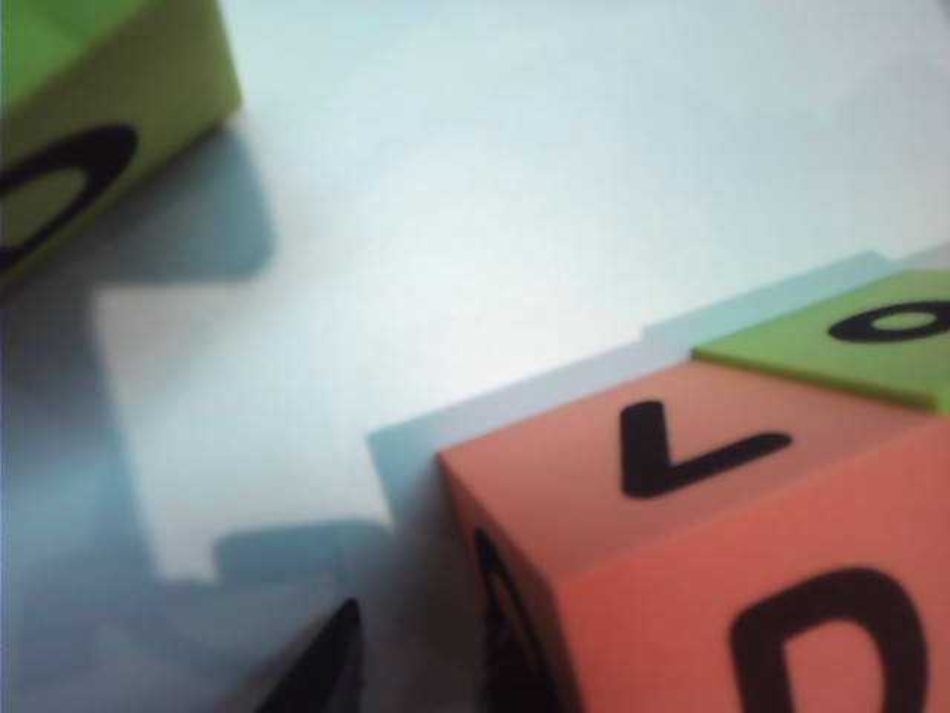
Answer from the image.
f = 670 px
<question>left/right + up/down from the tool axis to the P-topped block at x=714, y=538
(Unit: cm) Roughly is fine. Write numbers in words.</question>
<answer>Right: three centimetres, then up: three centimetres</answer>
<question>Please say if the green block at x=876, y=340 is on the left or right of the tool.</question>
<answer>Right</answer>
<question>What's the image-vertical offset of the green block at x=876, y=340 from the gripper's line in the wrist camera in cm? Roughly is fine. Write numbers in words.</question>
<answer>Up: three centimetres</answer>
